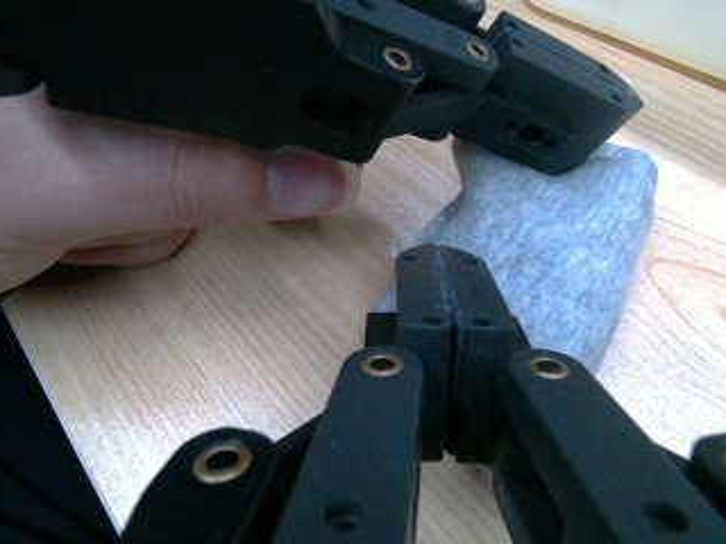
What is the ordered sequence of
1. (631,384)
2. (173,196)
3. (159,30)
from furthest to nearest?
(631,384) > (173,196) > (159,30)

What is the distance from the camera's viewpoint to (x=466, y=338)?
80 mm

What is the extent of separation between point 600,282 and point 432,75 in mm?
58

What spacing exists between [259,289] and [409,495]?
9.5 centimetres

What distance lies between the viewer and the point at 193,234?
0.156 m

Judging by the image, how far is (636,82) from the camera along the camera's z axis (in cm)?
17.2

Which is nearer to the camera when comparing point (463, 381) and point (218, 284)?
point (463, 381)

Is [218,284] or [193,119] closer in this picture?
[193,119]

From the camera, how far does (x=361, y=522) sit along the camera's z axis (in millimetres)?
51

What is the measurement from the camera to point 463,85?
0.079 meters

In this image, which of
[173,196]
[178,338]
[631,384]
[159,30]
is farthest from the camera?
[178,338]

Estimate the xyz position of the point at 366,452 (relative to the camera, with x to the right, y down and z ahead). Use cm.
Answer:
(0.1, 2.2, 6.0)

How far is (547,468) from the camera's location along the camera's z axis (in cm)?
6.1

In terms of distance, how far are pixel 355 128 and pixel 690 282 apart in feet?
0.346

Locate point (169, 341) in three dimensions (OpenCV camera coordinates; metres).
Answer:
(-0.051, 0.018, 0.135)

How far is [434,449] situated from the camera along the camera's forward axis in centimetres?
8.6

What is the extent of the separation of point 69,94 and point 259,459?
2.03 inches

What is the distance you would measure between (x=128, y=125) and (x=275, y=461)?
0.052 m

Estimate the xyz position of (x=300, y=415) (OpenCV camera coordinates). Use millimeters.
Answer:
(-15, 34, 118)

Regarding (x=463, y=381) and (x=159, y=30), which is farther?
(x=463, y=381)

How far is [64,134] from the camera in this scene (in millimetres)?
74

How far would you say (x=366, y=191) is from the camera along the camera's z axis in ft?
0.517

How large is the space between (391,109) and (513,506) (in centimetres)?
6.2
